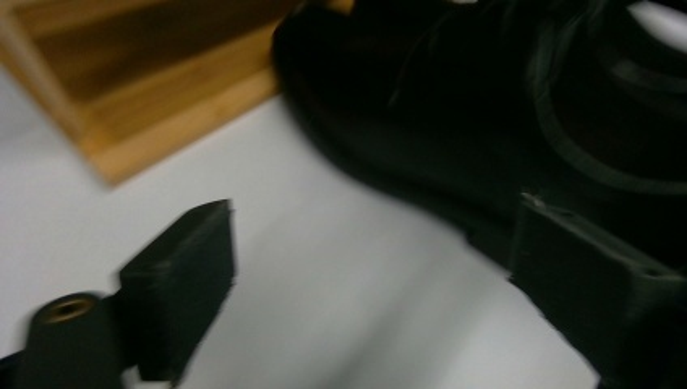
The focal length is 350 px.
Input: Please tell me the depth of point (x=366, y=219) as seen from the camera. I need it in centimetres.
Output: 21.5 cm
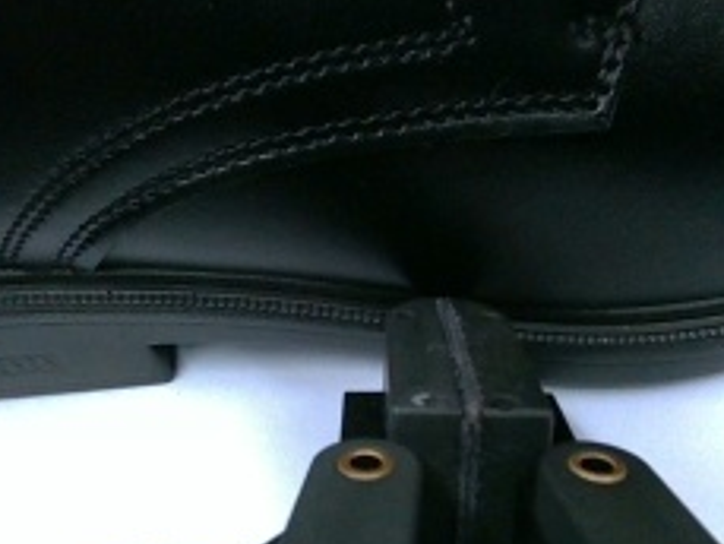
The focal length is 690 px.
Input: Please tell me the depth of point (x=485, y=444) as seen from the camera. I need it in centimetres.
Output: 7.5 cm
